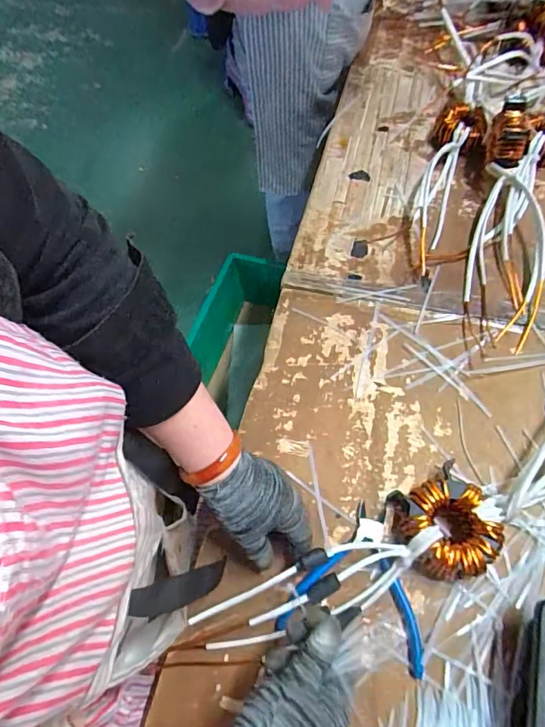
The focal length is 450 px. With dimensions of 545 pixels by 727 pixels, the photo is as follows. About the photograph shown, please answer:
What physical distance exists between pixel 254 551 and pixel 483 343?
0.374 m

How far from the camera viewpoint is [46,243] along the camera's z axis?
10.67 inches

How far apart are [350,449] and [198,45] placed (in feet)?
8.305

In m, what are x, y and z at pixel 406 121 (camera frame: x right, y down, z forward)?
(0.239, -0.431, 0.795)

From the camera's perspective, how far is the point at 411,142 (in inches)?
30.23

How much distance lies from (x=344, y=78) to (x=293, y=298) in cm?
57.1

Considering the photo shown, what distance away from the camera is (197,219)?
1.516 metres

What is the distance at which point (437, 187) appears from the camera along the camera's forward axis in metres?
0.711

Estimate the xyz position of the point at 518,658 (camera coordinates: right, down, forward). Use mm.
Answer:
(221, 266, 407)

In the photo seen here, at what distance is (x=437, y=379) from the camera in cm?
55.1

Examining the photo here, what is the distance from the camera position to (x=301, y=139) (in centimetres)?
96.5

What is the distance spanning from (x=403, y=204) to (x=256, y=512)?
0.531m

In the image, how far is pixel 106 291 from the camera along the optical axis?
0.307 meters

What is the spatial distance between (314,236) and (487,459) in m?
0.386

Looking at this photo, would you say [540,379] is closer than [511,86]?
Yes

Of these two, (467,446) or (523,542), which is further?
(467,446)

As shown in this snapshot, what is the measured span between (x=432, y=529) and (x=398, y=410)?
148 mm

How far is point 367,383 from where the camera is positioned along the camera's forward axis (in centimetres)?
55.8

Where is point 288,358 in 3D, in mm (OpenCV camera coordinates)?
(21, -7, 584)

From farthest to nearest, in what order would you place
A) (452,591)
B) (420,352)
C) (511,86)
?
(511,86) → (420,352) → (452,591)

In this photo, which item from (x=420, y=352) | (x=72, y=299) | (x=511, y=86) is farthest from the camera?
(x=511, y=86)

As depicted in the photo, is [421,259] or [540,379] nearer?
[540,379]

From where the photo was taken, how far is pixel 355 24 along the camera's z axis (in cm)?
83.0
